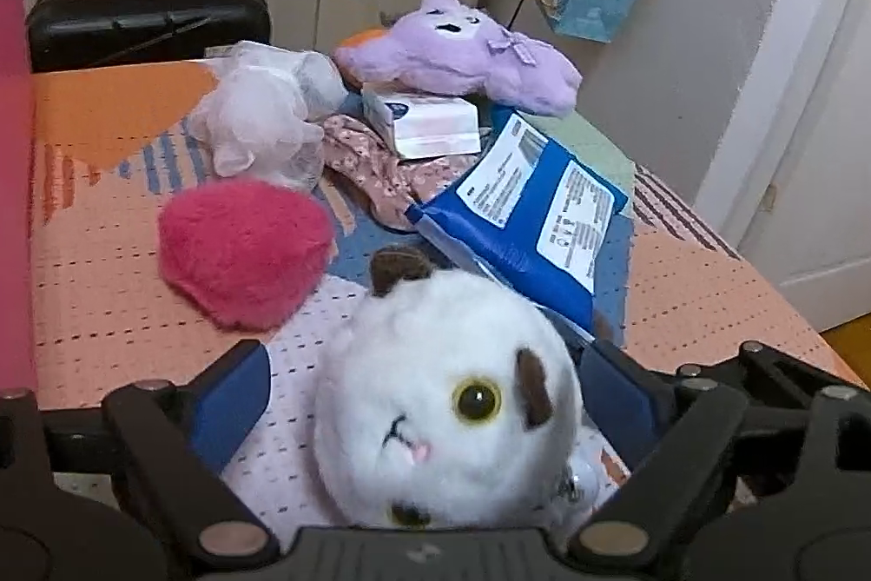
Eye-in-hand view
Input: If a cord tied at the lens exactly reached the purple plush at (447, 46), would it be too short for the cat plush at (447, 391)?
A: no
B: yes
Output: A
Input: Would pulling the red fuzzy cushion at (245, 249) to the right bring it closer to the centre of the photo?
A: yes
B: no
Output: A
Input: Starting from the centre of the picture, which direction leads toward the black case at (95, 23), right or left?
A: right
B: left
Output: B
